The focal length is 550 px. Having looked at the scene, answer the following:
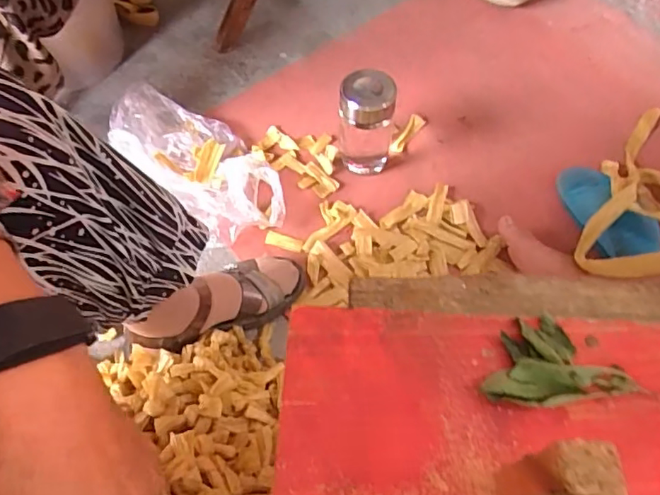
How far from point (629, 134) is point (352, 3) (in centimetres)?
54.7

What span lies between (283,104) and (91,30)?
12.31 inches

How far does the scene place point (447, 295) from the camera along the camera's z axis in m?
0.284

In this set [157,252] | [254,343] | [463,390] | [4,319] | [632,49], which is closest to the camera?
[4,319]

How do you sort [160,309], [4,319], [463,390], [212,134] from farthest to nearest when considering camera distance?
[212,134]
[160,309]
[463,390]
[4,319]

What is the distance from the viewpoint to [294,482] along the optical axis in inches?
8.97

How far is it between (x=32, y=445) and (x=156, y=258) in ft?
0.997

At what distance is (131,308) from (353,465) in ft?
1.139

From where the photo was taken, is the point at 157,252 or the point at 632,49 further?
the point at 632,49

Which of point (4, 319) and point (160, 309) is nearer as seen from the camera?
point (4, 319)

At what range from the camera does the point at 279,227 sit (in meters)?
0.778

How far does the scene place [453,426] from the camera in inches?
9.45

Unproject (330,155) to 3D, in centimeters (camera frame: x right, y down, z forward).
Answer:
(0.0, -14.1, 84.0)

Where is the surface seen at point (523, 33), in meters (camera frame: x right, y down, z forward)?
(0.345, -0.381, 0.982)

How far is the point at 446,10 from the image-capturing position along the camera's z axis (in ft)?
3.277

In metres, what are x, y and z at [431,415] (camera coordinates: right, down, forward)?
(0.045, 0.074, 0.242)

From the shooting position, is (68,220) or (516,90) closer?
(68,220)

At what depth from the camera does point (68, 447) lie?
21.6 centimetres

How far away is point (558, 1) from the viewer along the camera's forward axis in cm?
104.2

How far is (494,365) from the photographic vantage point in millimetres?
253

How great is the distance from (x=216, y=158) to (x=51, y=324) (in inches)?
24.15

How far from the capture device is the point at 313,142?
859 millimetres

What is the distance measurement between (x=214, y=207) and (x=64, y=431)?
54.1 cm
